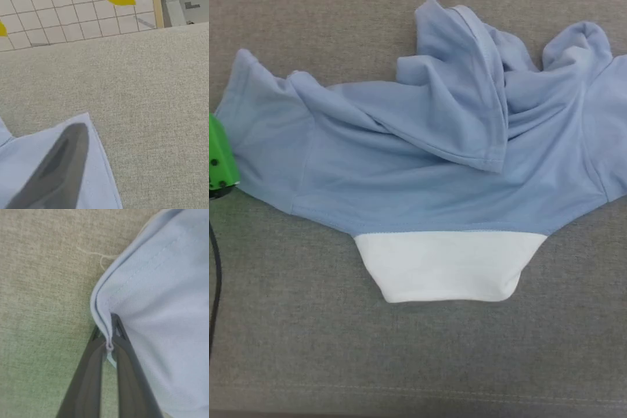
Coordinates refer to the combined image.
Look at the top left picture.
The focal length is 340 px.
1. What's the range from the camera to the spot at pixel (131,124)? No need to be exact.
Roughly 25 centimetres.
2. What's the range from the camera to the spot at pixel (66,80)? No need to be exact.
Roughly 32 centimetres.
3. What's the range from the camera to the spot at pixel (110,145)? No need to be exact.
Roughly 24 centimetres.
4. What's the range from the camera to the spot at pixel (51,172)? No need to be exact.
Roughly 9 centimetres.
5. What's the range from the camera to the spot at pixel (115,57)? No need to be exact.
Roughly 33 centimetres.
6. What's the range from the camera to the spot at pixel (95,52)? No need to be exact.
Roughly 35 centimetres.
